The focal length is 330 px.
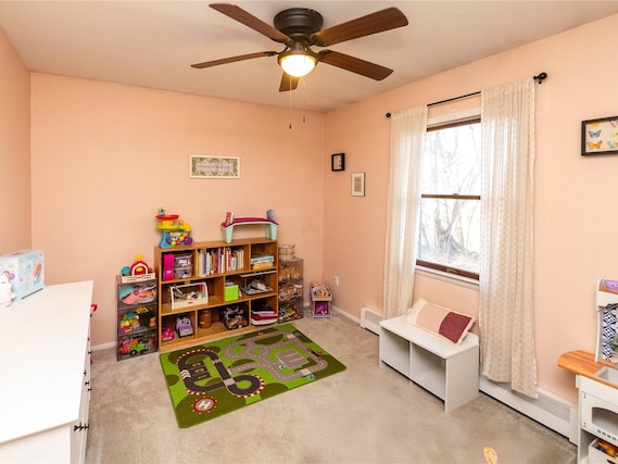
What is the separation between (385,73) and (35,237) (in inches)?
122

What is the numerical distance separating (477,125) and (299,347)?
8.21 feet

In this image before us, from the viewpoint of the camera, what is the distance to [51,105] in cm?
281

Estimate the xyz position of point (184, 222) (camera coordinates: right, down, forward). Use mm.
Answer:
(-1305, -102, 3460)

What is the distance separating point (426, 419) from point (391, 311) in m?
1.12

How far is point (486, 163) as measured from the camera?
246cm

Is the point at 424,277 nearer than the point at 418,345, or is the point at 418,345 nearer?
the point at 418,345

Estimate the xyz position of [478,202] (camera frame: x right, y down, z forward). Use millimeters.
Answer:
(1347, -233, 2662)

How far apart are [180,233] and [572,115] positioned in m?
3.24

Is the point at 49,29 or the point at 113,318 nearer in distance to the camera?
the point at 49,29

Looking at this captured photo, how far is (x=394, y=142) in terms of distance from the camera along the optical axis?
321cm

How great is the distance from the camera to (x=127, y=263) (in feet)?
10.6

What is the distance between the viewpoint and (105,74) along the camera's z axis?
282 centimetres

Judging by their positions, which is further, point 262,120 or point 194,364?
point 262,120

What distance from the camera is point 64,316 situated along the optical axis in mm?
1704

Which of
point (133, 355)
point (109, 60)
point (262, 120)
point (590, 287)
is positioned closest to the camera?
point (590, 287)

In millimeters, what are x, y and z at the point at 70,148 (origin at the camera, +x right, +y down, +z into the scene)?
(-2109, -738, 2911)

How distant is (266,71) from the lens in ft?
9.07

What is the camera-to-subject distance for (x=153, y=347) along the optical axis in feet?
10.3

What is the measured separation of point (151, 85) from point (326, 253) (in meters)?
2.69

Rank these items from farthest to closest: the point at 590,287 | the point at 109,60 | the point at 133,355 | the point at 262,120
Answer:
the point at 262,120 > the point at 133,355 > the point at 109,60 > the point at 590,287

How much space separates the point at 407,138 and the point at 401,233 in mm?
874

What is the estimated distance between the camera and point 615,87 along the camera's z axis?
188 cm
